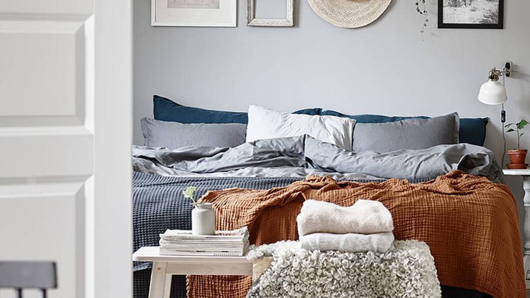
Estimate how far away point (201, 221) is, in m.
3.646
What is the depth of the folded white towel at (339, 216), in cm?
359.0
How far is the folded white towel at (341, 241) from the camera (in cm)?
354.7
